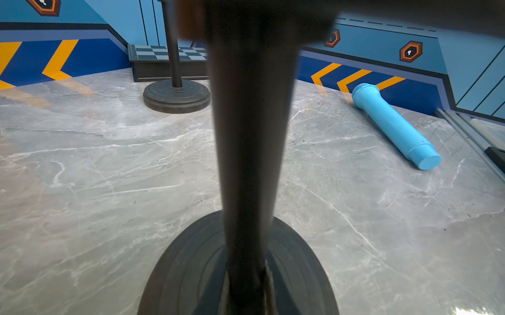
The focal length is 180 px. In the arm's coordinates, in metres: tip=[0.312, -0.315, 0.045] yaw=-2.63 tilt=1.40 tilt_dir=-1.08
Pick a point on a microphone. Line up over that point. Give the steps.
Microphone: pixel (393, 125)
Spot straight below the gripper: (247, 254)
Gap right in the image ≈ 0.241 m
Gap up in the image ≈ 0.211 m
Image right, in the arm's axes = (cos(yaw), sin(yaw)) = (cos(-2.63), sin(-2.63)) = (-0.872, -0.490)
Image up, in the arm's axes = (-sin(yaw), cos(yaw)) = (0.490, -0.872)
Move = gap right × image right + gap up × image up = 0.241 × (-0.872, -0.490) + 0.211 × (0.490, -0.872) = (-0.107, -0.302) m
Goal = tip + move = (0.312, -0.315) + (-0.107, -0.302) = (0.205, -0.617) m
Distance to move = √((-0.107)² + (-0.302)²) = 0.320 m
Lined up to begin with (within 0.02 m)? 0.320 ≥ 0.02, so no
